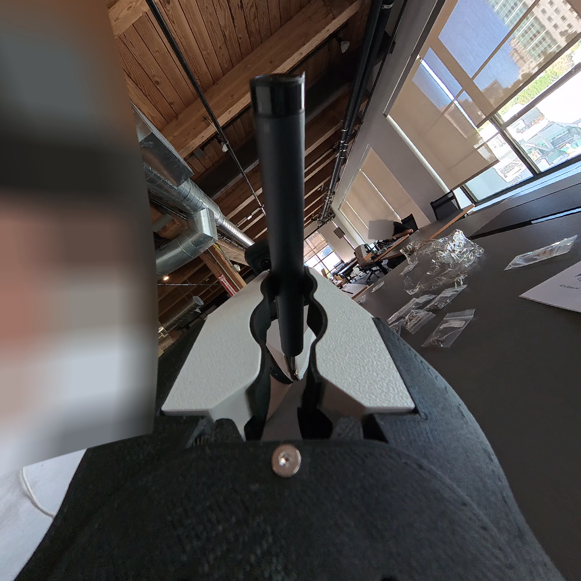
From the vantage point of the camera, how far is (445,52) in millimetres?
3221

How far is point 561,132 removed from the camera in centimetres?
291.4

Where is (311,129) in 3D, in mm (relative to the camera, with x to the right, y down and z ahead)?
(404, -3053, 4618)

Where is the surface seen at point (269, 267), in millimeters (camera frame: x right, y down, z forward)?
(-27, -29, 312)

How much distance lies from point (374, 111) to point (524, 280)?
584.3 cm

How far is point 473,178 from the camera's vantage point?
430.2 cm

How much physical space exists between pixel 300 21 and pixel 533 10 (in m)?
2.32

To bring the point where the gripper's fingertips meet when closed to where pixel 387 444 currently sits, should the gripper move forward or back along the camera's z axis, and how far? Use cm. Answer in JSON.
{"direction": "back", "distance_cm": 9.8}

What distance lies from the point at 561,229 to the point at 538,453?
1.087 ft

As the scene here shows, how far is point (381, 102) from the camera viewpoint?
4462mm

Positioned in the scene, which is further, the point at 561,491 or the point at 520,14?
the point at 520,14

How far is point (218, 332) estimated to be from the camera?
88 millimetres

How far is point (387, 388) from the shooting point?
68 mm

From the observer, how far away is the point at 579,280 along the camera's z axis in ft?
0.73

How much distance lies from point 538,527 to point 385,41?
515.2cm

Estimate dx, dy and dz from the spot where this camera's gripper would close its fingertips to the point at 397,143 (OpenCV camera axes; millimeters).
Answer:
(2115, -2895, 4663)

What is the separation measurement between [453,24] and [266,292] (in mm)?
4736

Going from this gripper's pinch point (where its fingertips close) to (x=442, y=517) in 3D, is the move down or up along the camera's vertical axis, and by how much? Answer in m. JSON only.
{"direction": "down", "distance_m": 0.053}

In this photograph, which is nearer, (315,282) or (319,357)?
(319,357)

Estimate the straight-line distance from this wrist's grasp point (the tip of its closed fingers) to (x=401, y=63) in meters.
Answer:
5.12

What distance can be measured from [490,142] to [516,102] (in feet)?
1.93

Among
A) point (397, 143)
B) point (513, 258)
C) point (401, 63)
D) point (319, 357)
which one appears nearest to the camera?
point (319, 357)

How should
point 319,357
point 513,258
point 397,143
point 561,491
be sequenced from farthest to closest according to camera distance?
1. point 397,143
2. point 513,258
3. point 561,491
4. point 319,357

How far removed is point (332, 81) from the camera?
355.8 centimetres

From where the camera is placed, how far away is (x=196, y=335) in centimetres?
8.7

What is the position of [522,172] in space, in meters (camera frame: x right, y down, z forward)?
(3.388, -1.731, 3.561)
